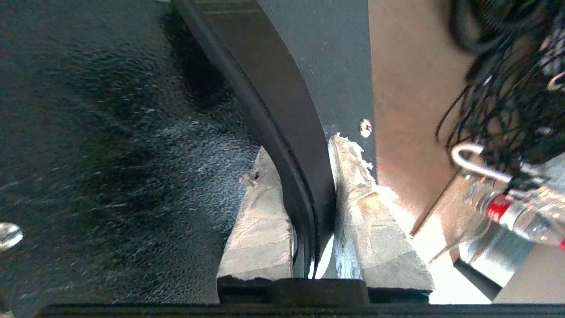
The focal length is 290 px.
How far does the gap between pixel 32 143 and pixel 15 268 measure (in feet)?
0.290

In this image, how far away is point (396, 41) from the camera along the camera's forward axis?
18.56 inches

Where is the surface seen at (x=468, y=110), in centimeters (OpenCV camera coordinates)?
(39.0, -10.7, 59.5)

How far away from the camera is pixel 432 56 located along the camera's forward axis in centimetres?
51.4

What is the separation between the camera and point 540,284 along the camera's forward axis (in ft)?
2.287

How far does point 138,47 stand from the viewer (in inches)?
6.89

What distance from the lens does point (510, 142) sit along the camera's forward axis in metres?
0.645

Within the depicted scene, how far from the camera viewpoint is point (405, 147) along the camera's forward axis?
1.890 ft

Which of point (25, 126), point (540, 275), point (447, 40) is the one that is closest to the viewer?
point (25, 126)

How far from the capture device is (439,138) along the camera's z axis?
1.994 ft

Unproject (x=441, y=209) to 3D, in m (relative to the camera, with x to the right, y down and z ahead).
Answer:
(0.399, 0.122, 0.715)

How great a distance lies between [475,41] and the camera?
1.749ft

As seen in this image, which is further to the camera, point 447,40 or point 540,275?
point 540,275

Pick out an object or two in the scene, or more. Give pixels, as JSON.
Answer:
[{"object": "case", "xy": [273, 88]}]

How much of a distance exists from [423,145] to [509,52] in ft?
0.811

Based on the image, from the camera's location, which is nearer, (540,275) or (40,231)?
(40,231)

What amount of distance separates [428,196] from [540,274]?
353 mm

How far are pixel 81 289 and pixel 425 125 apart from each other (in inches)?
23.56
